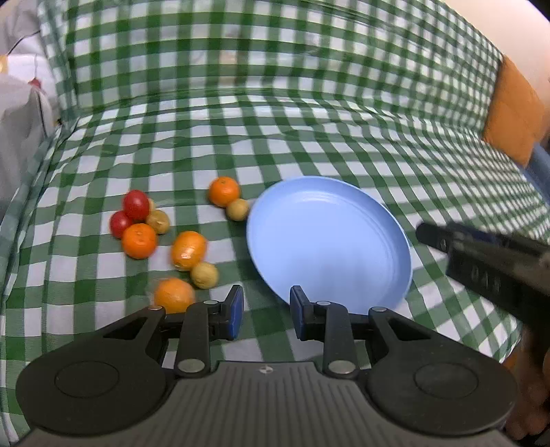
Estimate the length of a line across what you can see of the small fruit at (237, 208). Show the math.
Actual size ~ 2.8 cm
Edges: (233, 220), (241, 199)
Size in the image = sqrt((241 - 233)**2 + (220 - 199)**2) = 22 px
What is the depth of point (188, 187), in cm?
32.6
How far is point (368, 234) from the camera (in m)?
0.319
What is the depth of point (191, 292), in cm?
21.7
